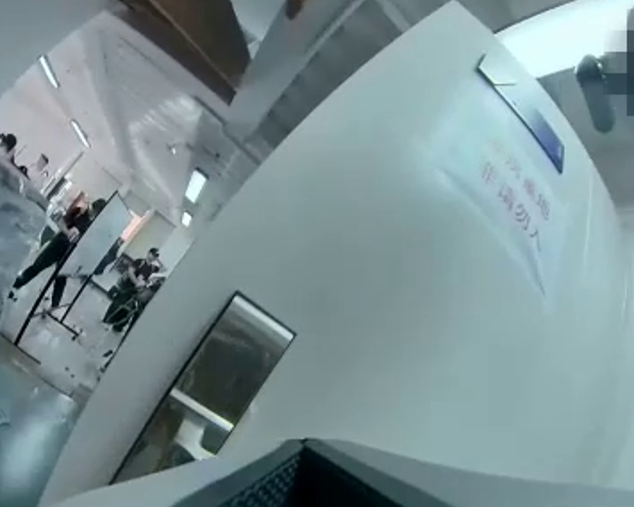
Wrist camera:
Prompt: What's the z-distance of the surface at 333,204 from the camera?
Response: ~288 mm

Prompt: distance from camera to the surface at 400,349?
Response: ~273 mm

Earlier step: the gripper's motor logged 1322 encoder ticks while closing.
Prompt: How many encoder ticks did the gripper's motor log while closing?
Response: The gripper's motor logged 1322 encoder ticks while closing.

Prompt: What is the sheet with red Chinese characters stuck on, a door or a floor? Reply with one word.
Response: Door

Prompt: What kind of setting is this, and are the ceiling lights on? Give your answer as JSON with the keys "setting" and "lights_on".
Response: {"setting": "indoor workspace", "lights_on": true}

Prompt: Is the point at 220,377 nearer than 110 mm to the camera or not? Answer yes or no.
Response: no

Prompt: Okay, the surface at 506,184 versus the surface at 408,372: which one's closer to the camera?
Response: the surface at 408,372

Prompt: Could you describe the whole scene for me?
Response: The tilted, wide-angle view is mostly filled by a pale door with a narrow window and a sign in red Chinese characters. To the left is a large, bright room with several people, a board on a stand and lights on the ceiling. The dark tip of the gripper shows at the bottom edge.

